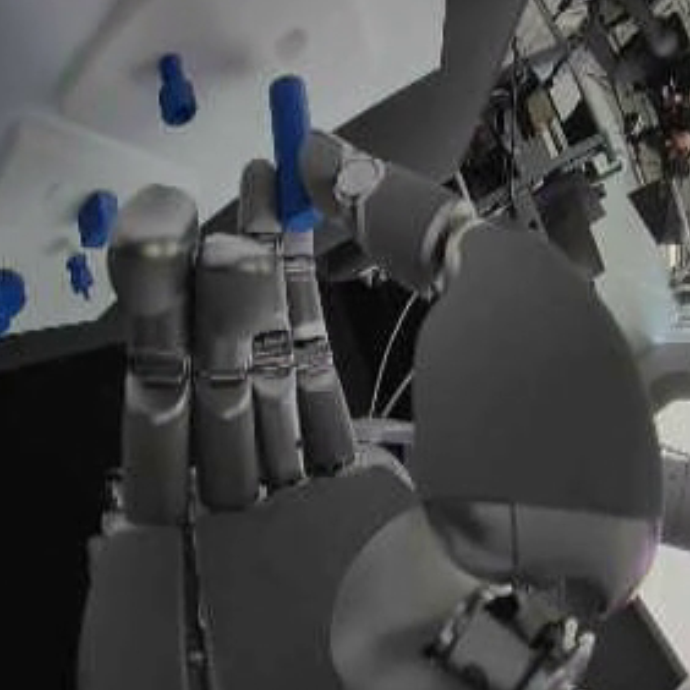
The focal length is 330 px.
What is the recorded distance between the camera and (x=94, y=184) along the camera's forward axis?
13.4cm

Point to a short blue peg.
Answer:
[174, 89]

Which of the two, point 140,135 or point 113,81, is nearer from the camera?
point 113,81

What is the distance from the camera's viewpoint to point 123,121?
0.361 feet

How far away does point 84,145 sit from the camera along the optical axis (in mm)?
108

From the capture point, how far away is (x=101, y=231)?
13.4 centimetres

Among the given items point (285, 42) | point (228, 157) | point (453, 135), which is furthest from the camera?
point (453, 135)

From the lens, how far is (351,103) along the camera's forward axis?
0.653ft

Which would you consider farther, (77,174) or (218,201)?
(218,201)

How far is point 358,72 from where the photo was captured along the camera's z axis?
168mm

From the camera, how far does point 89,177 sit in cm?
12.7

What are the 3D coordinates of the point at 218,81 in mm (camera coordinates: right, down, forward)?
(-58, -92, 121)

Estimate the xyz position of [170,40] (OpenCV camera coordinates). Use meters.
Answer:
(-0.065, -0.084, 0.087)

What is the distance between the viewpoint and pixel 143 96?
0.104 meters

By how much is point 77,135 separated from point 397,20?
164mm

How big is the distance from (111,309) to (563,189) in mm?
1452

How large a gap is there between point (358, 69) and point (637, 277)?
12.810 ft

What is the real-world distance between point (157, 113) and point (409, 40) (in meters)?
0.144
